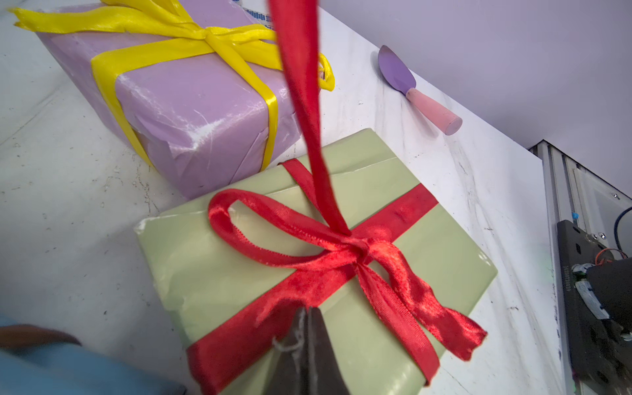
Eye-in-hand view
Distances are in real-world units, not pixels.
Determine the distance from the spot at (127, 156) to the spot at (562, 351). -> Around 42.3 cm
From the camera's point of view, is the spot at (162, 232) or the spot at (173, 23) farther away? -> The spot at (173, 23)
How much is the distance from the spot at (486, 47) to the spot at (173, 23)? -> Around 50.6 cm
